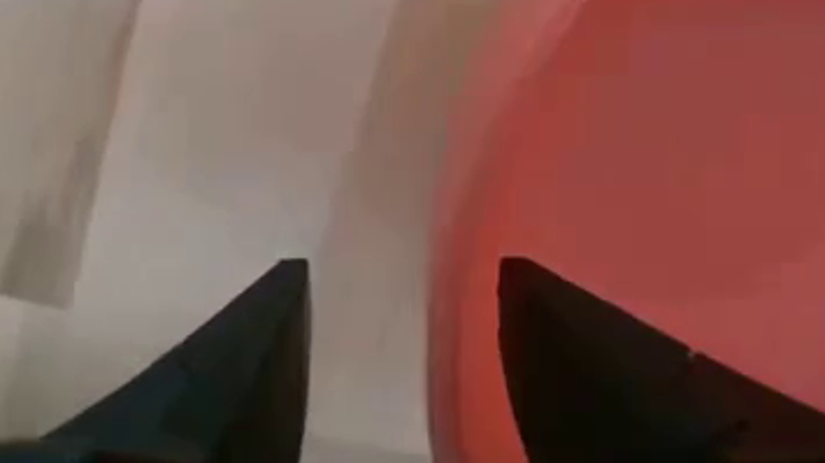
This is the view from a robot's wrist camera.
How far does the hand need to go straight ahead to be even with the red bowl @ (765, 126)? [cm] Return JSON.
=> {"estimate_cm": 3.9}
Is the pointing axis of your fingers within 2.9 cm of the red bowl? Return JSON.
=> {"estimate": false}
